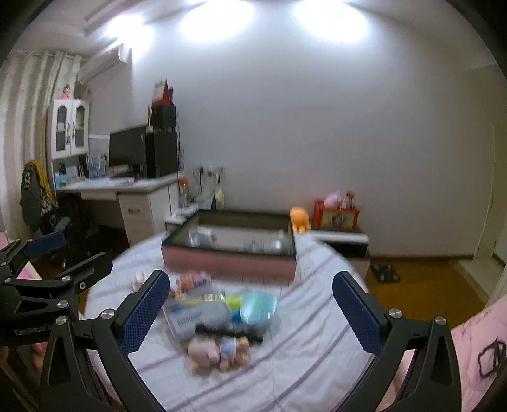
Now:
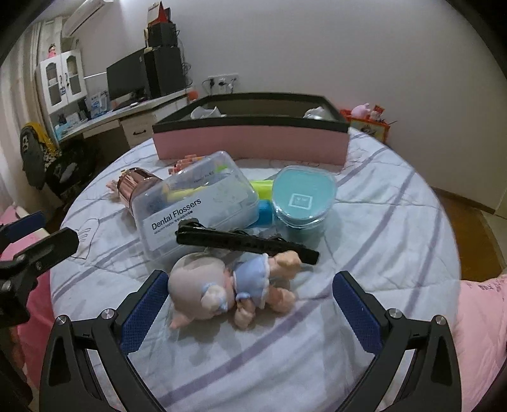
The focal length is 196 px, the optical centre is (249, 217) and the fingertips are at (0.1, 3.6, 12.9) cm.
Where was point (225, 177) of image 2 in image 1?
[215, 300]
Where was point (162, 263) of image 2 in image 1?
[182, 339]
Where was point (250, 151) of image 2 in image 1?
[229, 269]
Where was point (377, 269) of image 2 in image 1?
[296, 347]
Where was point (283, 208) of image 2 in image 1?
[245, 317]
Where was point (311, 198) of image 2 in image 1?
[260, 312]
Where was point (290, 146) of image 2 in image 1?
[256, 269]
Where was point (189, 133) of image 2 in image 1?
[188, 254]
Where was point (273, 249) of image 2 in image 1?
[239, 335]
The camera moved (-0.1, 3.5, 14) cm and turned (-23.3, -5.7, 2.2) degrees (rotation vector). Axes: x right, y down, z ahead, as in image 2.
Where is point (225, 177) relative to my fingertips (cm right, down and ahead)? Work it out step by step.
In image 1: (215, 300)
Lens distortion: too large to triangulate
Estimated depth: about 13.3 cm
Right of the camera = (x - centre x) * depth / focal length = (225 - 249) * 13.3 / 196 = -1.6 cm
Down from the camera = (y - centre y) * depth / focal length = (177 - 217) * 13.3 / 196 = -2.7 cm
From the fingertips = (right, down, depth) - fingertips = (-1.6, -2.7, 13.3) - (0.1, 3.6, 12.9) = (-1.7, -6.3, 0.4) cm
Is that point where the fingertips would close? no
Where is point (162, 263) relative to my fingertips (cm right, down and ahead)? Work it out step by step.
In image 1: (182, 339)
Lens distortion: too large to triangulate
Estimated depth: about 11.8 cm
Right of the camera: about -5.8 cm
Down from the camera: about 3.0 cm
From the fingertips = (right, down, depth) - fingertips = (-5.8, 3.0, 11.8) - (0.1, 3.6, 12.9) = (-5.9, -0.6, -1.1) cm
Is that point where the fingertips would close? no
